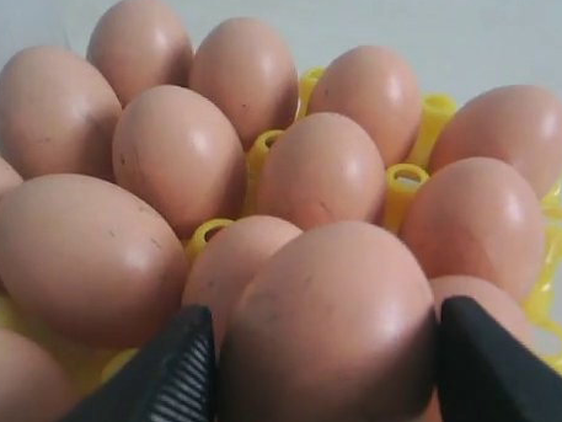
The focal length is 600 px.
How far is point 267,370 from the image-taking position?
0.105m

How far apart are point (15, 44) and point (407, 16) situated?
228 millimetres

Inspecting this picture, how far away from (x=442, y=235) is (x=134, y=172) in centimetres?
9.4

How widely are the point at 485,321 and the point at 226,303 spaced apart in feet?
0.217

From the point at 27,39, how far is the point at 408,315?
0.209 metres

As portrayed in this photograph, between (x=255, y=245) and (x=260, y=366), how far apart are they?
0.050 metres

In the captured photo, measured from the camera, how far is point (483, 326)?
0.102 meters

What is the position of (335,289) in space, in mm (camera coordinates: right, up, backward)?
(9, -14, -105)

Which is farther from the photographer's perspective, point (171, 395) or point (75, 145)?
point (75, 145)

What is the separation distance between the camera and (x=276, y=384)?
0.103 meters

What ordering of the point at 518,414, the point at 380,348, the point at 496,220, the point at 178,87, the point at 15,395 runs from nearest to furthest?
the point at 518,414 → the point at 380,348 → the point at 15,395 → the point at 496,220 → the point at 178,87

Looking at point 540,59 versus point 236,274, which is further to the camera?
point 540,59

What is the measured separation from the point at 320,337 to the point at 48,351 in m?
0.082

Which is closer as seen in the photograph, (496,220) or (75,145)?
(496,220)

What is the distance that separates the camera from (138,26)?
235mm

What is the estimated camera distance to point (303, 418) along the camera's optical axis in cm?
10.1

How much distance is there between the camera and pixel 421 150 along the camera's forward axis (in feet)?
0.728

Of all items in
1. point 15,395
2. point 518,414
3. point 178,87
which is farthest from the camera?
point 178,87

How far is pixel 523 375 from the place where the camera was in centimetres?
8.6

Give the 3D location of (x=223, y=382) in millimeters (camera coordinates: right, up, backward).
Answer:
(-10, -31, -114)

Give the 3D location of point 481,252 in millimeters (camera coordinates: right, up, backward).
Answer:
(55, -12, -165)

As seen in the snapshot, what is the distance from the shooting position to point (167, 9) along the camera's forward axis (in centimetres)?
24.7

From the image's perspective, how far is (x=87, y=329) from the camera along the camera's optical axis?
0.158 meters
